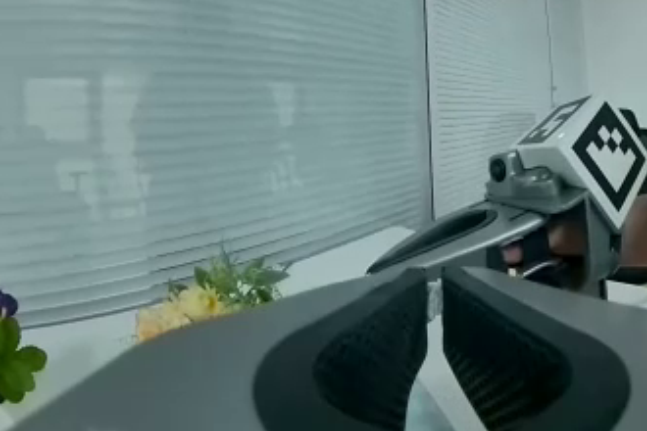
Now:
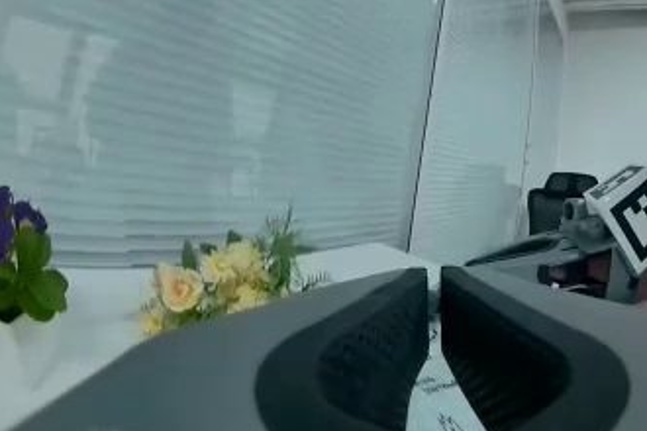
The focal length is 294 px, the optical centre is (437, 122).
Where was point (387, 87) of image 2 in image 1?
[376, 59]
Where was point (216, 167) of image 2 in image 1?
[203, 189]
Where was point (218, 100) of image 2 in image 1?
[186, 121]
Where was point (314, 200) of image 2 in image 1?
[319, 198]
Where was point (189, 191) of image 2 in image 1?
[181, 219]
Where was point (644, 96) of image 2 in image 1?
out of view
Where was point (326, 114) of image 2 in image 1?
[311, 105]
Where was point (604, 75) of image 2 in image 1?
out of view
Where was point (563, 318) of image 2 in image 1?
on the gripper
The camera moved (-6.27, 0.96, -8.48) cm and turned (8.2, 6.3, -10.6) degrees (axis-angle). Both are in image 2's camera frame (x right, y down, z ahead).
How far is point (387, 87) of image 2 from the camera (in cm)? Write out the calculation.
In image 1: (376, 59)
Lens distortion: small
With the camera's turn undone = (376, 59) rotated by (-8.2, -6.3, 10.6) degrees = (352, 88)
Parallax in x = 352 - 387 = -35 px
Pixels from centre = 352 - 437 = -85 px
Depth = (focal length × move right - pixels from centre × move ahead) / parallax = (294 × (-6.27) - (-85) × (-8.48)) / (-35) = (-1843.38 - 720.8) / (-35) = -2564.18 / (-35) = 73.3 cm
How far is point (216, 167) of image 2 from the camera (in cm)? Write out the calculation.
In image 1: (203, 189)
Lens distortion: too large to triangulate
Depth by eye ≈ 41.0 cm
